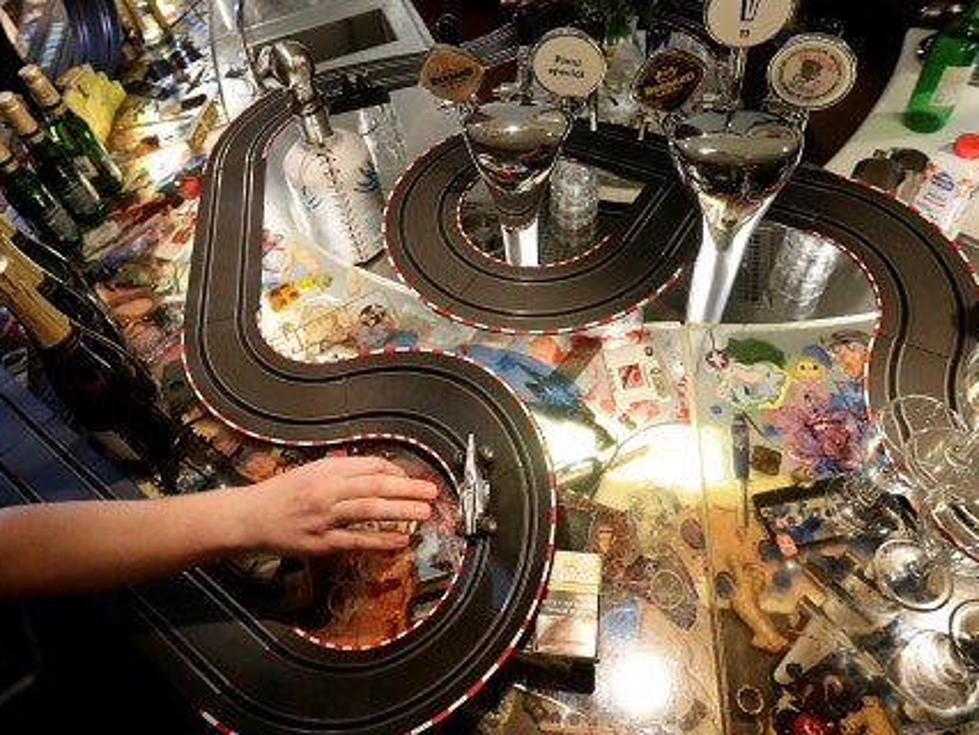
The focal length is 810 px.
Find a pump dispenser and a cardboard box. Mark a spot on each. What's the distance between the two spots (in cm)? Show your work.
Pump dispenser: pixel (327, 166), depth ~ 82.7 cm
Cardboard box: pixel (571, 609), depth ~ 61.7 cm
Offset in the image plane ~ 44.7 cm
Depth offset = 82.7 - 61.7 = 21.0 cm
Total distance = sqrt(offset in the image plane**2 + depth offset**2) = sqrt(44.7**2 + 21.0**2) = 49.4 cm
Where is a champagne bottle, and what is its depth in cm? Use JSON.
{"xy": [90, 373], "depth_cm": 75.3}
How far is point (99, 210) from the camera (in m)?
0.970
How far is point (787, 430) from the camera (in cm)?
69.0
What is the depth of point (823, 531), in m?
0.640
